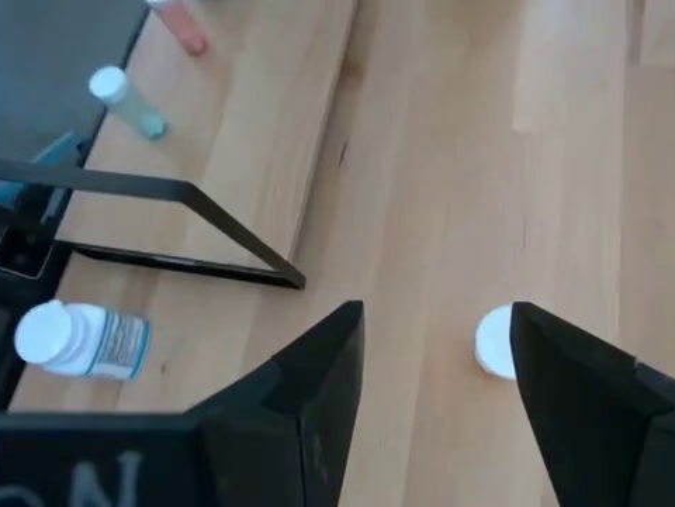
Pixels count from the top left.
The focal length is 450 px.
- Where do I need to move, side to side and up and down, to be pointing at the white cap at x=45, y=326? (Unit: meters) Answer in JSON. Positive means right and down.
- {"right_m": -0.242, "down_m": 0.095}
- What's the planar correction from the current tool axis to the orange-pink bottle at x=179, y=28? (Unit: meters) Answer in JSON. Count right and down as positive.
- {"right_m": -0.199, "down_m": -0.098}
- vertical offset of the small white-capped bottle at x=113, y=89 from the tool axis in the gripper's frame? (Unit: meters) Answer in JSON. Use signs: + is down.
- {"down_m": -0.050}
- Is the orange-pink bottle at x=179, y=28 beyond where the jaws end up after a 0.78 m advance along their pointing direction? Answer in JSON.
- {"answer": false}
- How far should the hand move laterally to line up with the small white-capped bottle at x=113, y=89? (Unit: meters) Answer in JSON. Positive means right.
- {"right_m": -0.217}
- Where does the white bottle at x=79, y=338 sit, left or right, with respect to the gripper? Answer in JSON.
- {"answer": "left"}
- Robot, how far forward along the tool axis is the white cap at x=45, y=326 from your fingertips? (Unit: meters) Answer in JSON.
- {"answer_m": 0.161}
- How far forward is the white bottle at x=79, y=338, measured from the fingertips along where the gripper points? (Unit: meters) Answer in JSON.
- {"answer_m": 0.164}
